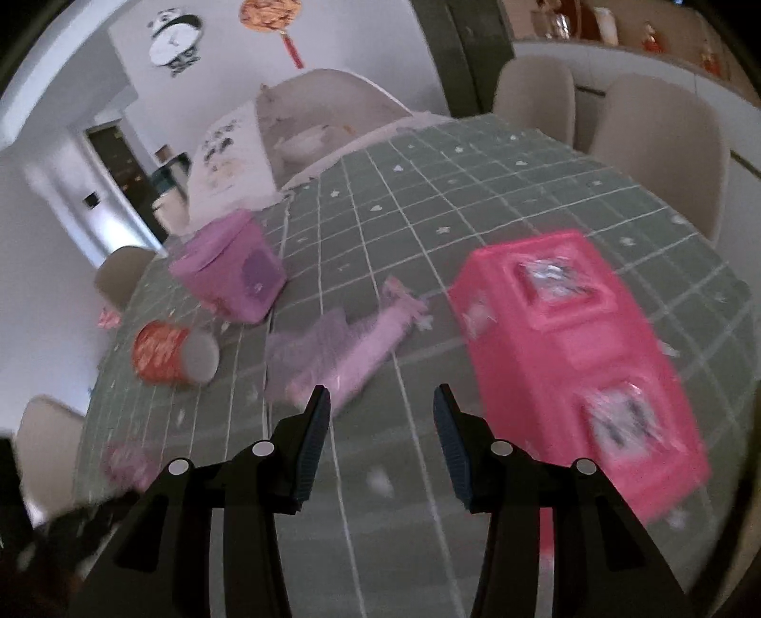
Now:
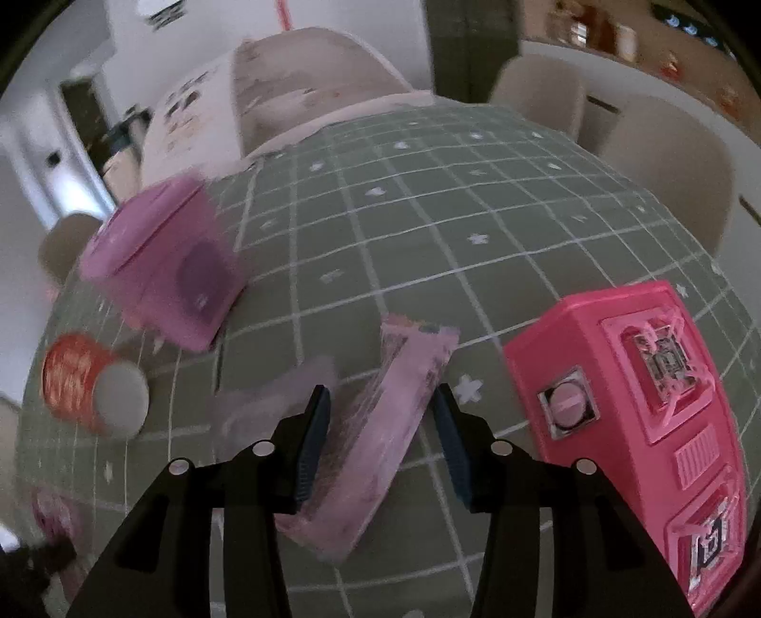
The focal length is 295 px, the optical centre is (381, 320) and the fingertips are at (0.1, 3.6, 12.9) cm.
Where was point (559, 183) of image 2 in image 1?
[521, 176]
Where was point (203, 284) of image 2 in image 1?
[259, 277]
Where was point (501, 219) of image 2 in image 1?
[461, 214]
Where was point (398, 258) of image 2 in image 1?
[387, 250]
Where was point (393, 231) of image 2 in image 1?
[384, 233]
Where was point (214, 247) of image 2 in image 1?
[265, 254]
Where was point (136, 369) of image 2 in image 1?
[210, 338]
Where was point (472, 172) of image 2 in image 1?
[449, 181]
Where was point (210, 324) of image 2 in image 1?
[264, 303]
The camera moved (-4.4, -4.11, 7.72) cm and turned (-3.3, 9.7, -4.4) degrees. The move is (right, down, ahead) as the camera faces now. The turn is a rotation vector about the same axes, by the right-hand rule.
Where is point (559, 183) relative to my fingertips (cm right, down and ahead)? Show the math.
Same point in image 1: (521, 176)
Lens distortion: too large to triangulate
Depth ≈ 21.9 cm
Right of the camera ≈ 16.8 cm
Down from the camera ≈ -13.0 cm
From the fingertips = (right, down, depth) - fingertips = (16.8, -13.0, 21.9) - (0.1, 3.6, 12.9) = (16.7, -16.6, 9.0) cm
Is that point where the fingertips would close? no
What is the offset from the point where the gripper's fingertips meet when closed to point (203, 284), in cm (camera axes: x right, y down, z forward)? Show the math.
Same point in image 1: (259, 277)
Lens distortion: large, but it mostly cancels out here
Without the rotation = (259, 277) rotated by (3.3, -9.7, 4.4) degrees = (198, 242)
Disparity in y = 242 - 284 = -42 px
Pixels from centre = 242 - 320 = -78 px
Depth = (focal length * move down - pixels from centre * move ahead) / disparity = (295 * (-4.11) - (-78) * 7.72) / (-42) = (-1212.45 - (-602.16)) / (-42) = -610.29 / (-42) = 14.5 cm
Right of the camera ≈ -10.2 cm
Down from the camera ≈ -2.1 cm
From the fingertips = (right, down, depth) - fingertips = (-10.2, -2.1, 14.5) - (0.1, 3.6, 12.9) = (-10.3, -5.7, 1.6) cm
Is that point where the fingertips would close? no
